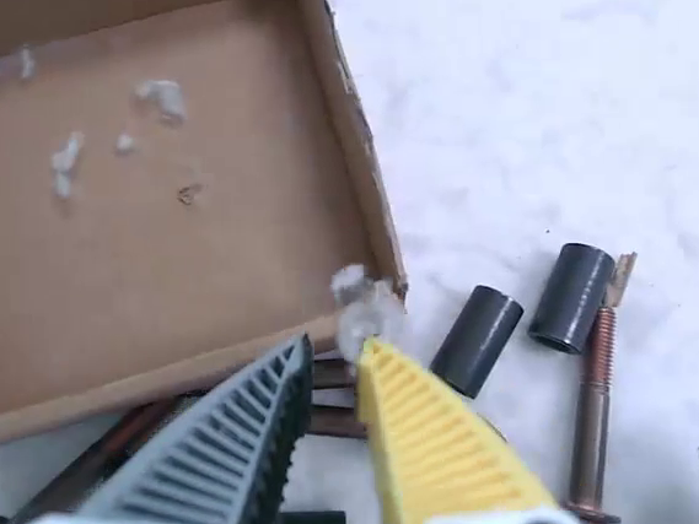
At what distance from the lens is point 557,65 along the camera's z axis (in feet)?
0.762

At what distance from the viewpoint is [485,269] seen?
0.210m

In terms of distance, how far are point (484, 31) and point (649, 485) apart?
0.610 feet

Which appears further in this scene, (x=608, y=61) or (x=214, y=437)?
(x=608, y=61)

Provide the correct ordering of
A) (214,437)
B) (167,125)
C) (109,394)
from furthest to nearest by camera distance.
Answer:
1. (167,125)
2. (109,394)
3. (214,437)

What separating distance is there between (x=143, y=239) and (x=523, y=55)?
17.2 centimetres

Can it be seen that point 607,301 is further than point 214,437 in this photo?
Yes

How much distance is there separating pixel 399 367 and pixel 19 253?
15.9 cm

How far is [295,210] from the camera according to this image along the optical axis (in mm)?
209

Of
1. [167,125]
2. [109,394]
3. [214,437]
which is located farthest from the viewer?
[167,125]

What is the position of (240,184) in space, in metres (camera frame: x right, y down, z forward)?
(-0.042, -0.030, 0.211)

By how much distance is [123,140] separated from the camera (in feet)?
0.708

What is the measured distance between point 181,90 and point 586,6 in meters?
0.175

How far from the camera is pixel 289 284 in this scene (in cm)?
20.3

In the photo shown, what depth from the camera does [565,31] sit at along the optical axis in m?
0.237

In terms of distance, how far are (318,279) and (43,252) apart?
4.01 inches

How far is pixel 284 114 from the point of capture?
0.219m

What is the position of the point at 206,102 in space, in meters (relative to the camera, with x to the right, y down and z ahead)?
(-0.057, -0.064, 0.220)

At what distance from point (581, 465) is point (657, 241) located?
92 mm

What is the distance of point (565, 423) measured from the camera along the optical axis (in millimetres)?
195

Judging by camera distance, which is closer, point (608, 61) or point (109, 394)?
point (109, 394)

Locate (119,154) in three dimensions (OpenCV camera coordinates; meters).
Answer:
(-0.089, -0.042, 0.214)

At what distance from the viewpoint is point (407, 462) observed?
0.092 meters
